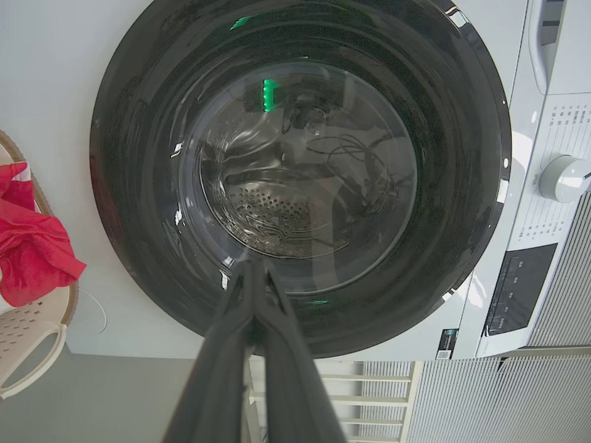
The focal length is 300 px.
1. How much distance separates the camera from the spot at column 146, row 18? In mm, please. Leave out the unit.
258
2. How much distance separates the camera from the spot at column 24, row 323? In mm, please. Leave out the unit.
339
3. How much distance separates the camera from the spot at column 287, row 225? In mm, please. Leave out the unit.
407
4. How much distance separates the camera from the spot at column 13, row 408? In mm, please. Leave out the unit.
402
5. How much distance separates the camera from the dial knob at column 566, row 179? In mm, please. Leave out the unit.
332
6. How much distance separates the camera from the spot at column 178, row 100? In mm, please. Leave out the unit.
300
